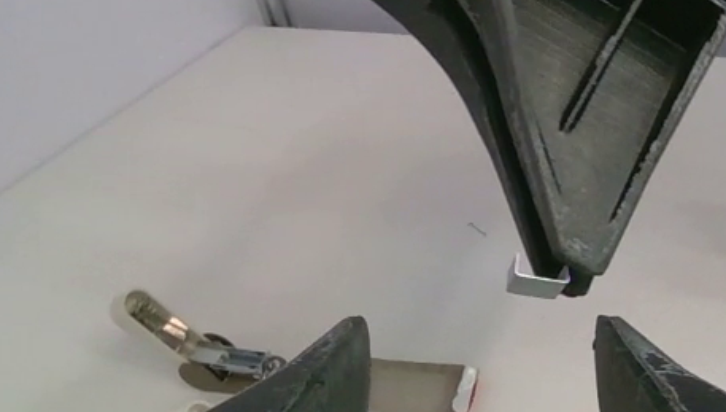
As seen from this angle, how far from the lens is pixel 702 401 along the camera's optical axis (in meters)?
0.088

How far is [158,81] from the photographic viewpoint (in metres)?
0.870

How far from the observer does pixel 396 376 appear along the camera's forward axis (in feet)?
1.359

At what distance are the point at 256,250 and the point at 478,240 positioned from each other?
0.177 m

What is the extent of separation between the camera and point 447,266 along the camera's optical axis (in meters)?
0.486

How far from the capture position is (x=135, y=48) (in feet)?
2.757

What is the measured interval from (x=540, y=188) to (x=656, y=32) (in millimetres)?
60

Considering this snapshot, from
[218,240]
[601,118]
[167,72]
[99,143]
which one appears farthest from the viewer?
[167,72]

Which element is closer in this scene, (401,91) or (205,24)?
(401,91)

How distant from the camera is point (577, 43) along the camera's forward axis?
0.574 feet

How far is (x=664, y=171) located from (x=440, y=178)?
18.3 centimetres

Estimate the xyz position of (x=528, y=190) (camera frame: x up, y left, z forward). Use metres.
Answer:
(0.004, -0.042, 0.171)

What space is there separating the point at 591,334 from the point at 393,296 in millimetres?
141

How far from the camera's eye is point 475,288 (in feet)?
1.511

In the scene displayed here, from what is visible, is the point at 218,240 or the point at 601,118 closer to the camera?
the point at 601,118

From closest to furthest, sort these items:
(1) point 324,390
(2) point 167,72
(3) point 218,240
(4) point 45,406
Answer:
1. (1) point 324,390
2. (4) point 45,406
3. (3) point 218,240
4. (2) point 167,72

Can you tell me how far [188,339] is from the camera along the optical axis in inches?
17.59

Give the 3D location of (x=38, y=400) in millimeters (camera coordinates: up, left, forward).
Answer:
(-128, 209, 485)

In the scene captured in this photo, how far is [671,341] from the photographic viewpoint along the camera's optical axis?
0.382 m

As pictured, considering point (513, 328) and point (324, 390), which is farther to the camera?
point (513, 328)

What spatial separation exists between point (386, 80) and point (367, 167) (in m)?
0.165

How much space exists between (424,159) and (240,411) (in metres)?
0.519

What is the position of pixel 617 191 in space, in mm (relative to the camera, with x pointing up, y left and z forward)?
(4, -62, 160)
